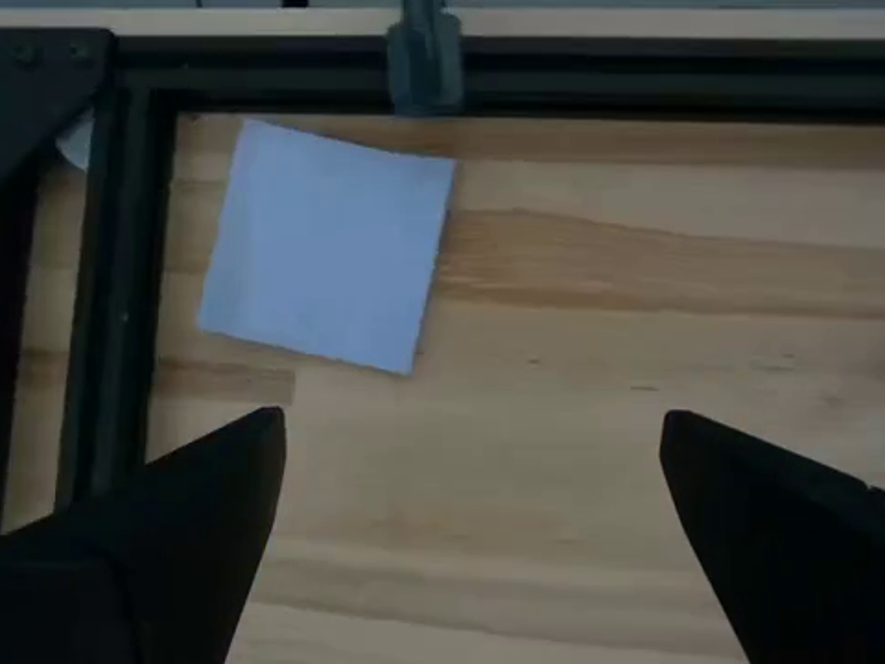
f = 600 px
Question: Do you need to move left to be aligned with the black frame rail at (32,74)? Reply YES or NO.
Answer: YES

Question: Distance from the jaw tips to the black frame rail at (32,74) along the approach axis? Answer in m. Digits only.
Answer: 0.121

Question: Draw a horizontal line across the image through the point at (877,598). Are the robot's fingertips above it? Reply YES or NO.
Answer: YES

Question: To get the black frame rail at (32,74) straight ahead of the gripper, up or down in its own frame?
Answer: up

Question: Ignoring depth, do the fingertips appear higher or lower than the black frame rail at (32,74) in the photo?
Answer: lower

